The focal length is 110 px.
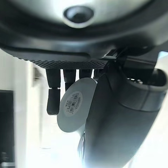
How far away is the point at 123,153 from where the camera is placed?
0.070m

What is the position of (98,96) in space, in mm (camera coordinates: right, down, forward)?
(9, 8, 68)

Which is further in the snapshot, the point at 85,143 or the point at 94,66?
the point at 94,66

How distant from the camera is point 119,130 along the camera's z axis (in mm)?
62

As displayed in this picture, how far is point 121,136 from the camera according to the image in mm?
64

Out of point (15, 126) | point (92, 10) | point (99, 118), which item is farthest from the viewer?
point (15, 126)

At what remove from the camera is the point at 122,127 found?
6.1 cm

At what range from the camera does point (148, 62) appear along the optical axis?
57 mm

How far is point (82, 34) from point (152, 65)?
0.040 meters

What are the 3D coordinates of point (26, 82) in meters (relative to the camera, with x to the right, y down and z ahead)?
(-0.172, -0.004, 0.308)

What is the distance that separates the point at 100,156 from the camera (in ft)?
0.239

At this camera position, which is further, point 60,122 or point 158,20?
point 60,122

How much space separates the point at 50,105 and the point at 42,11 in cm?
12.5

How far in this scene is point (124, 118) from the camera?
0.190 feet

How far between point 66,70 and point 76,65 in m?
0.037

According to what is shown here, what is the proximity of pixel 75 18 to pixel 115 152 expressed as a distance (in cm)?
8.0

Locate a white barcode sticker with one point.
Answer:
(74, 102)

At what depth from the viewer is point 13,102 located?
13.03 inches
